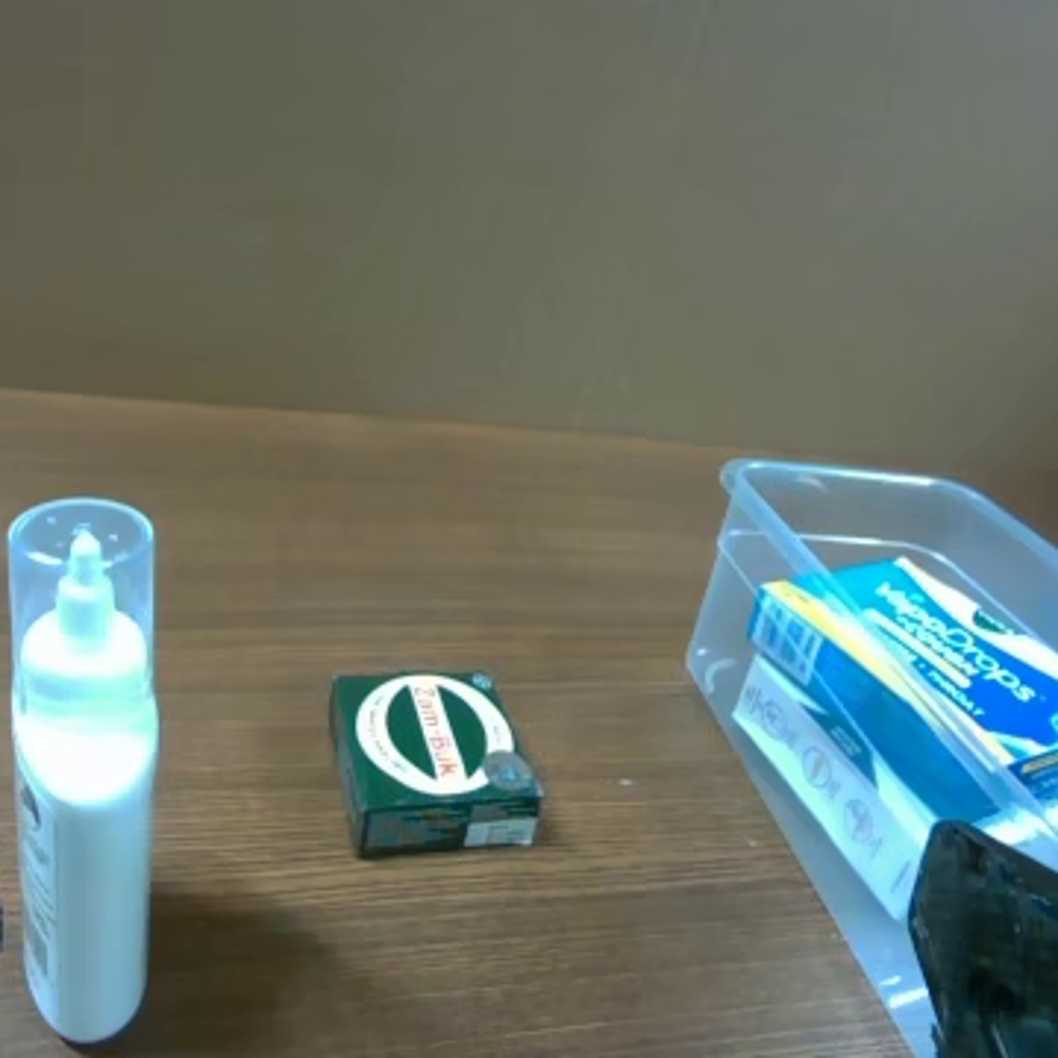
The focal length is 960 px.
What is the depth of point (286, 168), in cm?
53.3
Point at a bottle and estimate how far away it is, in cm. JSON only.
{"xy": [77, 539], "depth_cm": 20.1}
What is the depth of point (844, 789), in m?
0.328
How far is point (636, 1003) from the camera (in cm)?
28.0
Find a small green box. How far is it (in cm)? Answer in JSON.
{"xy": [442, 789], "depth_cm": 31.4}
